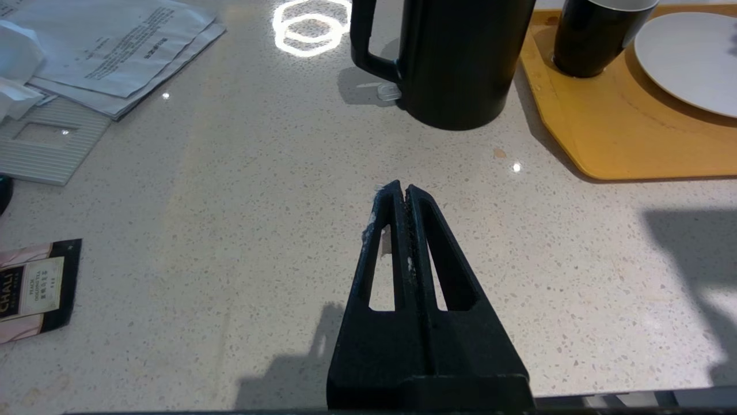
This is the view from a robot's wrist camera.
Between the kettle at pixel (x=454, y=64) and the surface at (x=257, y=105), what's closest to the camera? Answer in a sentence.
That would be the kettle at pixel (x=454, y=64).
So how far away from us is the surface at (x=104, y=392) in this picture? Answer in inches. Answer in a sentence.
Its depth is about 11.5 inches.
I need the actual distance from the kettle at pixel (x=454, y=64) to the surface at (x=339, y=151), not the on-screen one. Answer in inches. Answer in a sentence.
That's roughly 5.8 inches.
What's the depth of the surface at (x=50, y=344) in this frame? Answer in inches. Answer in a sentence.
It's roughly 12.2 inches from the lens.
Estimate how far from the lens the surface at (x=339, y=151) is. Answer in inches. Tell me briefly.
Roughly 16.3 inches from the viewpoint.
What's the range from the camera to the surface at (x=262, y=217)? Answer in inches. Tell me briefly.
About 14.6 inches from the camera.
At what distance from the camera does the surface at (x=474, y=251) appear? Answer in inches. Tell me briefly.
Looks like 13.8 inches.
